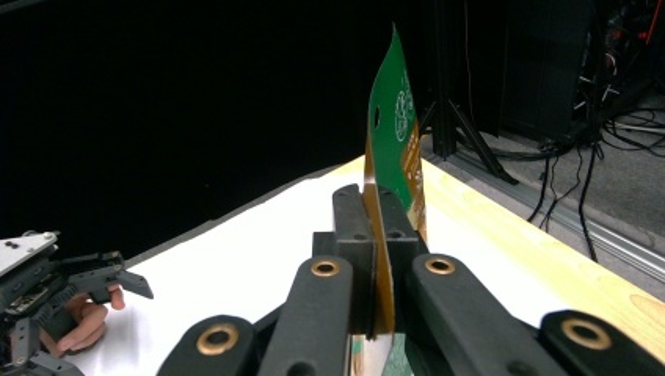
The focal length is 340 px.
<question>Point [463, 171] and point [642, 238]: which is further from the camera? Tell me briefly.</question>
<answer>point [463, 171]</answer>
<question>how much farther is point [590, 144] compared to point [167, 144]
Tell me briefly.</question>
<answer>Point [590, 144] is farther by 37.7 centimetres.</answer>
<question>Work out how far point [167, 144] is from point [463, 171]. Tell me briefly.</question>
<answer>I'd say 121.1 centimetres.</answer>
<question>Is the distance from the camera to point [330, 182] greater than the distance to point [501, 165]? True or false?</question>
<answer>False</answer>
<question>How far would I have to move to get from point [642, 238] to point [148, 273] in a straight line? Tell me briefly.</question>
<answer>Looks like 141.1 centimetres.</answer>
